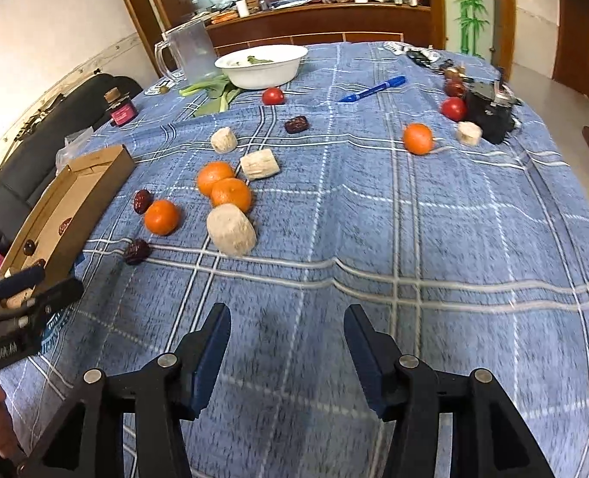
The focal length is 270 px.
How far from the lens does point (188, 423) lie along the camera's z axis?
0.417 feet

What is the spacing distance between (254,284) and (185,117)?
0.33 metres

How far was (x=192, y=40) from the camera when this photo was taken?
0.37 metres

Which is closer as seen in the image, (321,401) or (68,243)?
(321,401)

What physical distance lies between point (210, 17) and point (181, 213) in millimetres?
1204

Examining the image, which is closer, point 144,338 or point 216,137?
point 144,338

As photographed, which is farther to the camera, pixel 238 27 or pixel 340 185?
pixel 238 27

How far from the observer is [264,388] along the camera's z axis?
0.448 feet

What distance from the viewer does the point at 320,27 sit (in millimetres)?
706

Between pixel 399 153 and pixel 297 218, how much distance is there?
0.400 ft

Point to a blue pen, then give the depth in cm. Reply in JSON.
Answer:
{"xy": [374, 89], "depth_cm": 31.4}

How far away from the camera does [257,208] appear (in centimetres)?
22.6

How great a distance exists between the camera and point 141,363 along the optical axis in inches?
6.13

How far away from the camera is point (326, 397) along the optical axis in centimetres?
12.8

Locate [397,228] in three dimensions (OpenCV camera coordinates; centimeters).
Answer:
(7.6, -0.7, 18.6)

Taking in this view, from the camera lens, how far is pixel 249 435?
0.12 metres

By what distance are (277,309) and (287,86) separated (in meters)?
0.35

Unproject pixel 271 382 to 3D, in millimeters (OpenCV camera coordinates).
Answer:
(-13, 83, 138)
